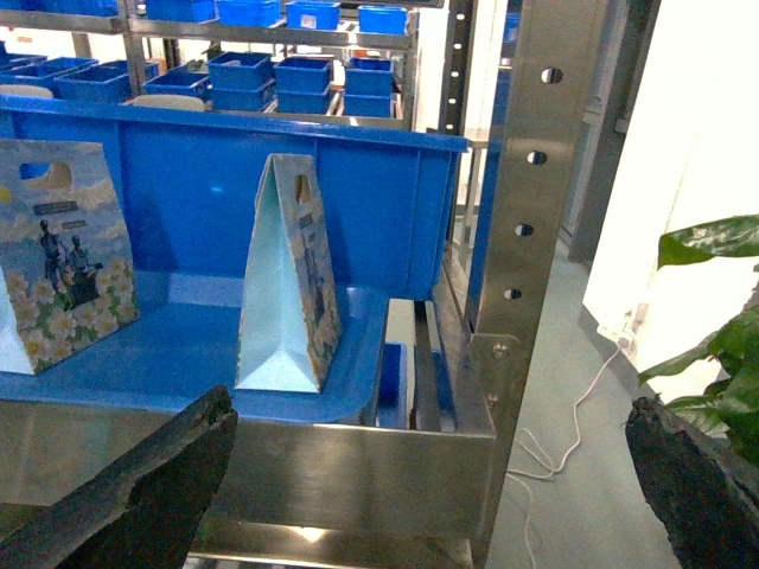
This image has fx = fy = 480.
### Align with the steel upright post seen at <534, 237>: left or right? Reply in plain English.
Hmm, right.

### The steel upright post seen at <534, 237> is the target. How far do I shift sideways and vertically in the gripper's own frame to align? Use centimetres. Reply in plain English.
You'd move 9.3 centimetres right and 6.9 centimetres down.

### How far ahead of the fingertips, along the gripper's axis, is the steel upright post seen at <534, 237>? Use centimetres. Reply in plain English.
24.8 centimetres from the fingertips.

